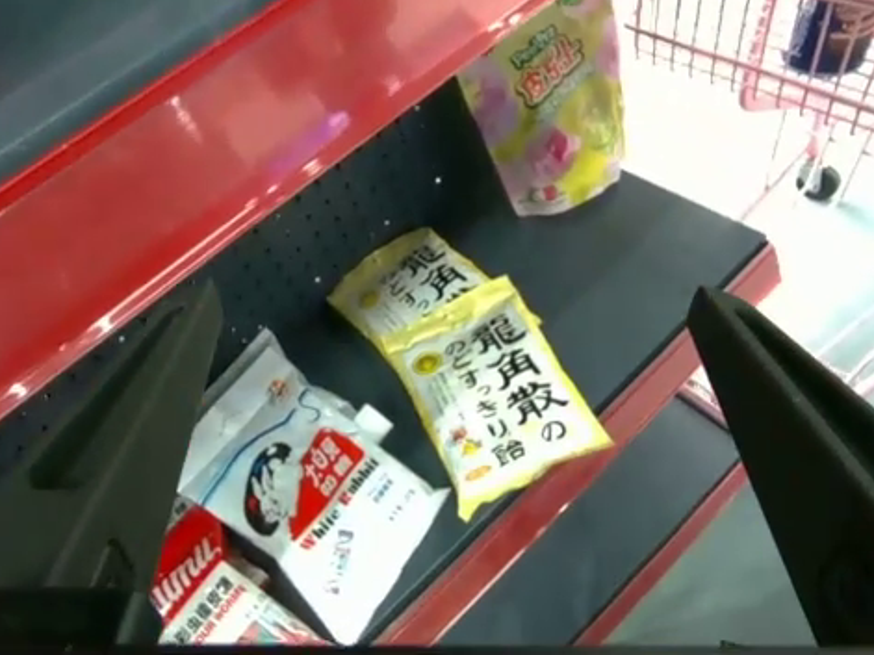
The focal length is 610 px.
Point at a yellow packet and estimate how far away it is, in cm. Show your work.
Location: (511, 422)
Edges: (425, 427), (555, 359)
Size in pixels = sqrt((555 - 425)**2 + (427 - 359)**2) = 147 px
Real size ~ 12.4 cm
Depth = focal length * real size / size in pixels = 610 * 12.4 / 147 = 51.5 cm
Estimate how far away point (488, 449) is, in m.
0.49
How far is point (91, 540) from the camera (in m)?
0.08
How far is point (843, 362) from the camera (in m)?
0.99
